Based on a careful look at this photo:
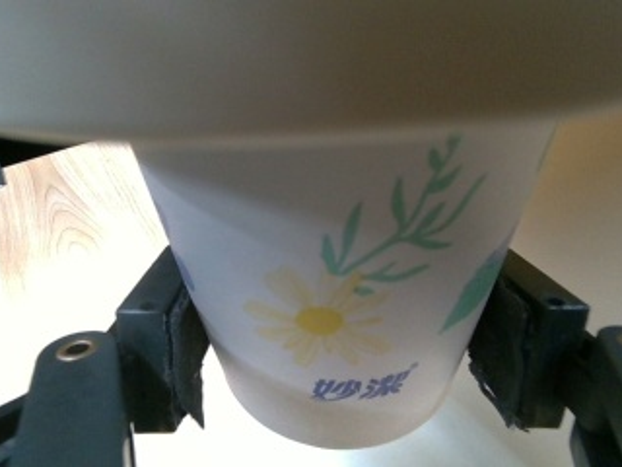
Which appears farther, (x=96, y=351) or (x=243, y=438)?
(x=243, y=438)

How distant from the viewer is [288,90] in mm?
36

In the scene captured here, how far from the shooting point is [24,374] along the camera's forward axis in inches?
8.13

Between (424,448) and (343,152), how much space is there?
0.153m

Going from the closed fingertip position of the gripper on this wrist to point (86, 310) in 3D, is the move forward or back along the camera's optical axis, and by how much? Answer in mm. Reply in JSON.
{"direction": "forward", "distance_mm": 127}

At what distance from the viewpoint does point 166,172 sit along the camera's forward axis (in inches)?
1.90

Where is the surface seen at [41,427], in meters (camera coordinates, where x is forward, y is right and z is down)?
(0.048, -0.032, 0.023)

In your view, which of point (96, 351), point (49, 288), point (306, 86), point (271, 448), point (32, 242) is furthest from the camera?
point (32, 242)

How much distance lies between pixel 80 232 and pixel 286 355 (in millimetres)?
288

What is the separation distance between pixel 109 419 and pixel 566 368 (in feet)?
0.227

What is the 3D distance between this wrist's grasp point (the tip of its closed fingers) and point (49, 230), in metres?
0.273

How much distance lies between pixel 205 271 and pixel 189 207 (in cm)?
1.1

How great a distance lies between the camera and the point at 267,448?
164mm

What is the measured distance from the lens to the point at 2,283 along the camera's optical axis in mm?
260

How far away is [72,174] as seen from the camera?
0.368 metres

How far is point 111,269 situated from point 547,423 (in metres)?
0.256

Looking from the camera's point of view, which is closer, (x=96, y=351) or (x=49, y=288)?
(x=96, y=351)

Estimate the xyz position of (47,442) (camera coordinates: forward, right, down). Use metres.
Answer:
(0.046, -0.030, 0.024)

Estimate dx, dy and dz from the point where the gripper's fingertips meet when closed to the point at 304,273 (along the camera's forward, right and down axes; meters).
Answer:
(-0.061, -0.006, -0.002)

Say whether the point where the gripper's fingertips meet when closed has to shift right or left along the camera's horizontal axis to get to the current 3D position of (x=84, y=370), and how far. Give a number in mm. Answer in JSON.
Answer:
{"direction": "left", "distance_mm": 36}

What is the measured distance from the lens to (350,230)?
4.8 cm

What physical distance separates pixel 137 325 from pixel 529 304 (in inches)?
2.52

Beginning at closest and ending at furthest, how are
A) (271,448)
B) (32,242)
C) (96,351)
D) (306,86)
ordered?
(306,86) < (96,351) < (271,448) < (32,242)

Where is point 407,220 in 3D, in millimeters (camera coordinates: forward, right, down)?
(47, 11, -1)

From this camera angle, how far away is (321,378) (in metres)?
0.066

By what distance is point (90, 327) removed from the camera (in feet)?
0.749

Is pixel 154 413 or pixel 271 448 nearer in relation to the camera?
pixel 154 413
